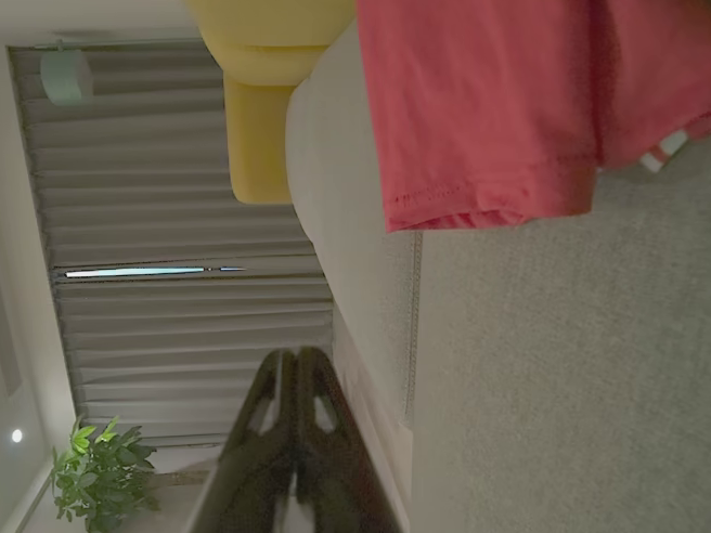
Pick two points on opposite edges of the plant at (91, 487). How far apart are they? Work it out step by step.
Actual span ≈ 69.8 cm
Edges: (58, 514), (144, 446)
Apparent span = √((144 − 58)² + (514 − 446)²) = 110 px
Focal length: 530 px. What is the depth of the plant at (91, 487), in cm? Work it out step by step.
Distance = focal length × actual span ÷ apparent span = 530 × 69.8 ÷ 110 = 336.3 cm
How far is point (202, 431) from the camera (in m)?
4.326
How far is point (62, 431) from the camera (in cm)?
420.4
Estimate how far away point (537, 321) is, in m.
0.215
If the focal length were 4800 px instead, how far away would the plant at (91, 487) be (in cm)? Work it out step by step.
Distance = focal length × actual span ÷ apparent span = 4800 × 69.8 ÷ 110 = 3045.8 cm
